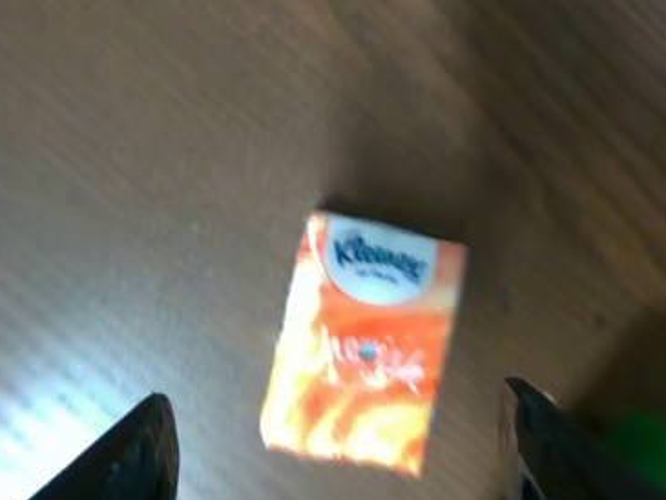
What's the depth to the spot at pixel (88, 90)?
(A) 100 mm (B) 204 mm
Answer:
B
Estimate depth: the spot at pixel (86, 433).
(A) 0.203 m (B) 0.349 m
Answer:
A
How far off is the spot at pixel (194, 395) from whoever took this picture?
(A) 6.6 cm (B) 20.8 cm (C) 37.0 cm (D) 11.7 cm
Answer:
B
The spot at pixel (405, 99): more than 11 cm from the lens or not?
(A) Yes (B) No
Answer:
A
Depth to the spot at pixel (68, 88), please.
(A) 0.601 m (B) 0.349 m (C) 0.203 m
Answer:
C
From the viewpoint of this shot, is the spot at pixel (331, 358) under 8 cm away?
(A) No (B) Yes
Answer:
A
